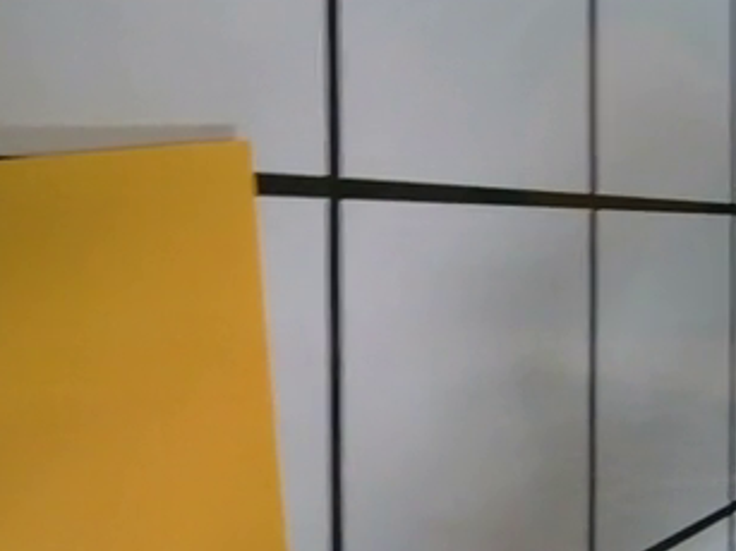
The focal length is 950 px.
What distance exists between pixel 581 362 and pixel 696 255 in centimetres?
7.9

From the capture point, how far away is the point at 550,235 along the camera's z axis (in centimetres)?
23.4

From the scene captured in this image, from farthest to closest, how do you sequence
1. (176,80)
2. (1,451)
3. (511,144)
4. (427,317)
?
(511,144), (427,317), (176,80), (1,451)

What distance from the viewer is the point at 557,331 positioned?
0.776 ft

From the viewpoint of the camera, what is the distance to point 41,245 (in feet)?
0.41

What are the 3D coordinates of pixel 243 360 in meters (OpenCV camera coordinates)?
(-0.021, 0.014, 0.156)

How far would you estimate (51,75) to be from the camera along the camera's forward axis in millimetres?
127

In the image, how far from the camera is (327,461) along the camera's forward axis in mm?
173

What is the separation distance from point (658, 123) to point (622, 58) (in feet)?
0.09

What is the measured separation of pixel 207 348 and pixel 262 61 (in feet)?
0.16

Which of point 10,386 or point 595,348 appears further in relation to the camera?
point 595,348

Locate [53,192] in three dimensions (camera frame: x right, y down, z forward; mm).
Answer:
(-43, -11, 128)

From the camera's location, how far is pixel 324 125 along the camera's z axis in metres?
0.17

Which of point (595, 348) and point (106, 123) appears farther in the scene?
point (595, 348)

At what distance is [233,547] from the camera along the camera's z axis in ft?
0.51

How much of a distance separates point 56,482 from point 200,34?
0.235 feet

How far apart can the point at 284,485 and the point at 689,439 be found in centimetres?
17.7

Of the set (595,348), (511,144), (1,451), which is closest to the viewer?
(1,451)

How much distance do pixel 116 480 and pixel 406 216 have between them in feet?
0.27

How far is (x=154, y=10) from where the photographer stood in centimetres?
14.1

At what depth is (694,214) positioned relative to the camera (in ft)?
0.99

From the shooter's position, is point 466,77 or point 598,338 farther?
point 598,338

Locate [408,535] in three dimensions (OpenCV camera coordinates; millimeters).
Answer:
(8, 52, 192)
